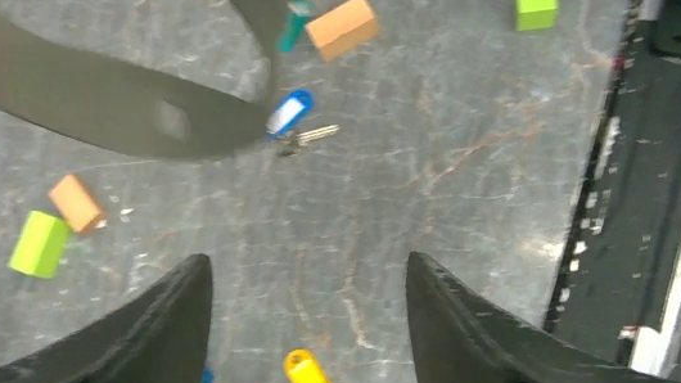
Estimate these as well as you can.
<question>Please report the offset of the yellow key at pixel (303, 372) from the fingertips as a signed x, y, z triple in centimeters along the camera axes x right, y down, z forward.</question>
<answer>(-0.5, 10.3, 23.7)</answer>
